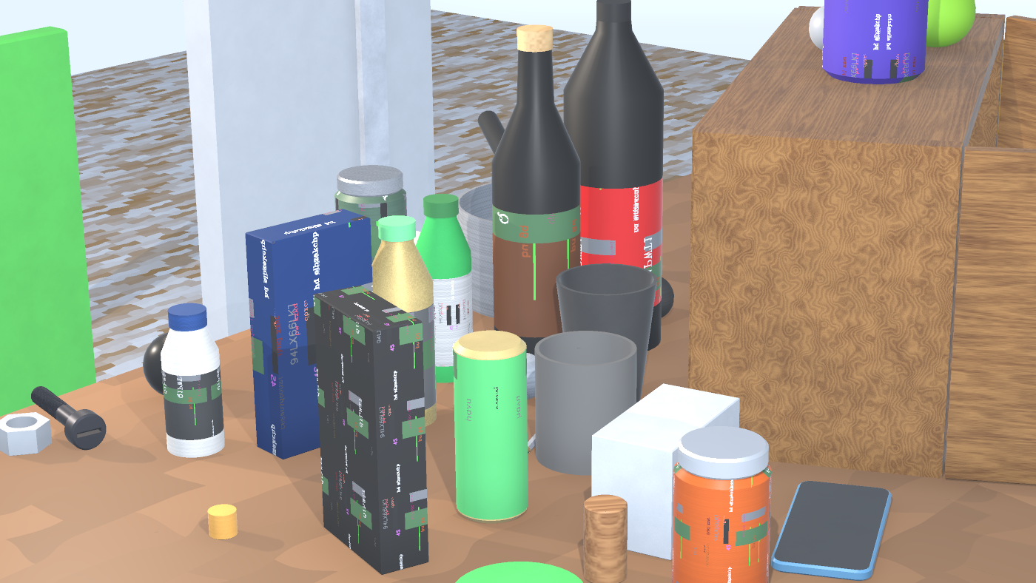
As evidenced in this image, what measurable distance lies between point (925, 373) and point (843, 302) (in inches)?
3.23

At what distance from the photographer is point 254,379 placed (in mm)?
1616

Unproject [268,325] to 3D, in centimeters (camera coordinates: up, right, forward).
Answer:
(-2.7, -19.3, 158.3)

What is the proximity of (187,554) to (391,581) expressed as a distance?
15.4 centimetres

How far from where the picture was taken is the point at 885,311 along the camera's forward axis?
153.5 centimetres

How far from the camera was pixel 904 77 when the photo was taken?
1.675 metres

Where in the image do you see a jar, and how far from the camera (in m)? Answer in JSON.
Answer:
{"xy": [721, 507], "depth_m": 1.338}

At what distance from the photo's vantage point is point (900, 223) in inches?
59.47

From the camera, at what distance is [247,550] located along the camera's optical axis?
4.783ft

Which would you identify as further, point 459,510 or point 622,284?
point 622,284

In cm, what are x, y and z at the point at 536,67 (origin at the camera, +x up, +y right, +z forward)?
(18.6, 1.6, 170.4)

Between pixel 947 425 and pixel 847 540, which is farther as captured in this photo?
pixel 947 425

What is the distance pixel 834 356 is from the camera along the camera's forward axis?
1.557 m

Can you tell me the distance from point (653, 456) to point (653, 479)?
17 mm

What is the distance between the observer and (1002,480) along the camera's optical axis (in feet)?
5.082

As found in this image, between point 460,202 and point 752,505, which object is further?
point 460,202

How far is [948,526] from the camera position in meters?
1.484

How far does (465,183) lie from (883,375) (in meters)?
4.048
